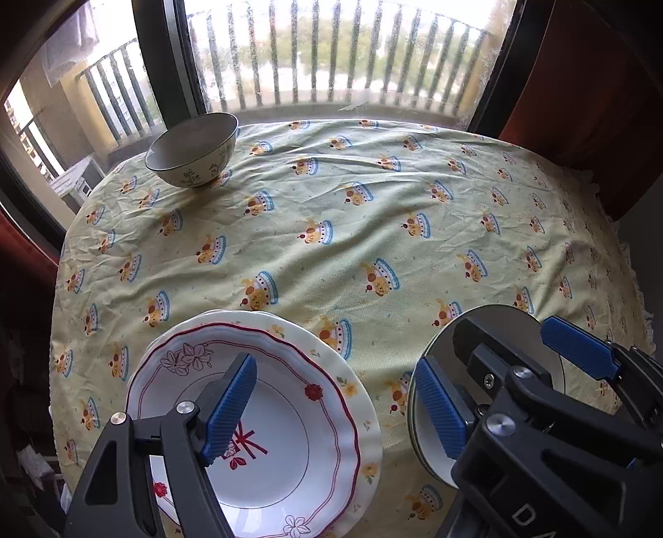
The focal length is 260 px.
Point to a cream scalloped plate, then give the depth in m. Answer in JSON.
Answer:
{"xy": [356, 397], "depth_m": 0.167}

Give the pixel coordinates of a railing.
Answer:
[332,62]

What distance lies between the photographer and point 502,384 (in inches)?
2.58

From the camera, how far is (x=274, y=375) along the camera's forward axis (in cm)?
17.1

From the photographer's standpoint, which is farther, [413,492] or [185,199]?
[185,199]

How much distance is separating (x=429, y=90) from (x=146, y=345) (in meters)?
2.363

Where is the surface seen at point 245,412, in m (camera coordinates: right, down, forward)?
(-0.067, 0.094, 0.171)

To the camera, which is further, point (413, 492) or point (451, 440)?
point (413, 492)

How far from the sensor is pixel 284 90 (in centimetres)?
150.0

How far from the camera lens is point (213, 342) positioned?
16.7 centimetres

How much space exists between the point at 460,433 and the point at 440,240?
0.253 meters

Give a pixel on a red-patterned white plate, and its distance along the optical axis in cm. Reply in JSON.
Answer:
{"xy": [290, 455], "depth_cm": 15.9}

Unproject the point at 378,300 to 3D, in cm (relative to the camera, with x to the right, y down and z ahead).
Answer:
(4.2, 1.1, 24.2)

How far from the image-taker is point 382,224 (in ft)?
0.915

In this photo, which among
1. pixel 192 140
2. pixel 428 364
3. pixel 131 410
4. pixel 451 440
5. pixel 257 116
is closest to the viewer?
pixel 451 440

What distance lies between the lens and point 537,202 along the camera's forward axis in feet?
1.108

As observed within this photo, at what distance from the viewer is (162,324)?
0.212 metres

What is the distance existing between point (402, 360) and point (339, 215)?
0.558 feet

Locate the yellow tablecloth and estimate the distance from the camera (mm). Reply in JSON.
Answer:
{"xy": [373, 207], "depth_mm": 285}

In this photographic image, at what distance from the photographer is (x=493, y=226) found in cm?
29.5

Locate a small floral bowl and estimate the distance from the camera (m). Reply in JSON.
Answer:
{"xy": [193, 151], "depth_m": 0.276}

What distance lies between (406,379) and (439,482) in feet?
0.370
